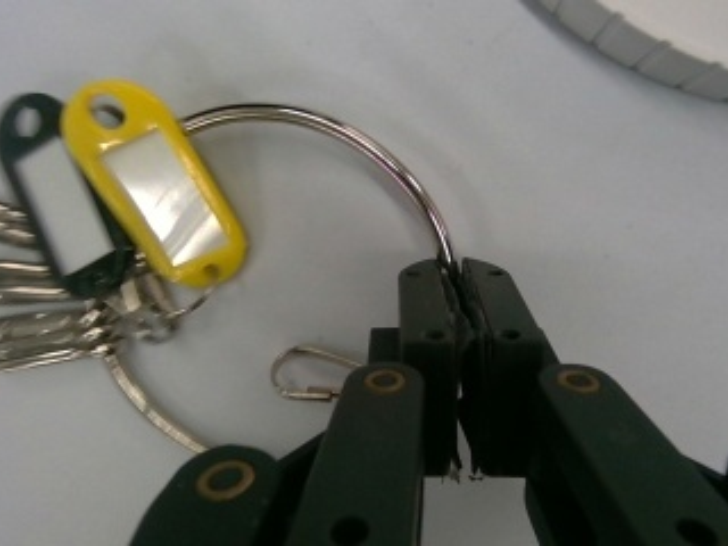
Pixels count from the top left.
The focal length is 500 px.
1. Give me the direct distance from the black tag located at 48,189 to the small clip located at 308,376.
72 mm
2. Give me the direct distance from the yellow tag located at 155,180 to point 588,269.
98 mm
3. Give me the direct distance from point 253,203 to point 319,394.
49 mm
4. Give me the direct distance from point 242,142 to point 535,235.
71 mm
5. Give me the direct distance from point 508,26 to point 189,130.
73 mm
6. Please tell me the depth of the small clip located at 308,376 as seen from the camera.
124 mm
